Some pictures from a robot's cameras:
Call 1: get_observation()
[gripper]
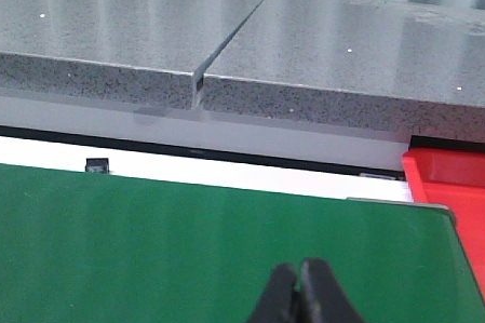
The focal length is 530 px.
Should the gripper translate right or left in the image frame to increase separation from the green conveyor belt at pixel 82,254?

right

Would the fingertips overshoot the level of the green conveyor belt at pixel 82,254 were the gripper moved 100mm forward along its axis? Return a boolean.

false

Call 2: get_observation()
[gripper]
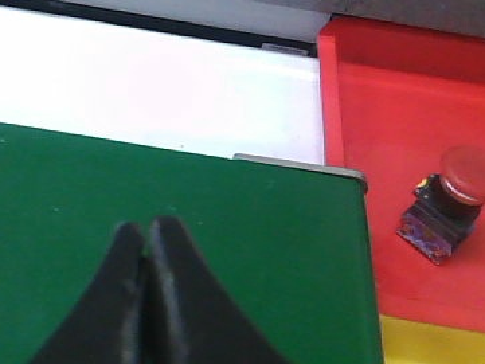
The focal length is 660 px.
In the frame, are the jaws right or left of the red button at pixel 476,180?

left

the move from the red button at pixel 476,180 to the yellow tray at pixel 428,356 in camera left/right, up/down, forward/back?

28mm to the left, 100mm down, 1mm back

